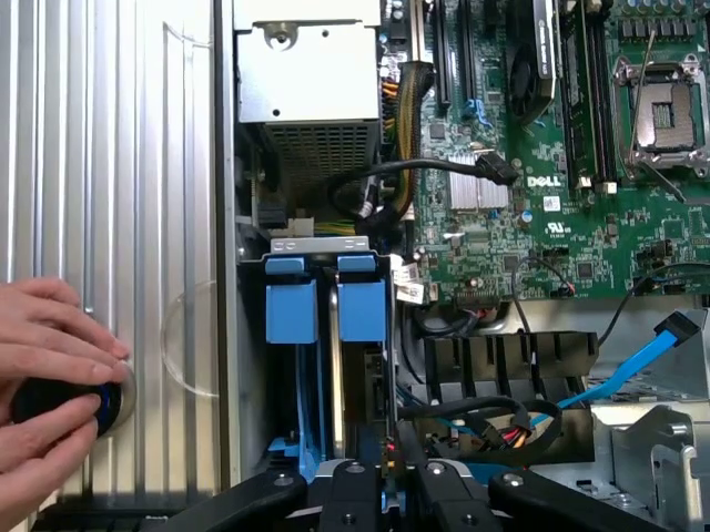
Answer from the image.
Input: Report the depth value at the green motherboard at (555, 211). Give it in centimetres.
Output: 34.2 cm from the camera.
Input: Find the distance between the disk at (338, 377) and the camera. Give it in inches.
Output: Maybe 7.9 in.
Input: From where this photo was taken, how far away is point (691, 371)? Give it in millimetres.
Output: Around 264 mm.
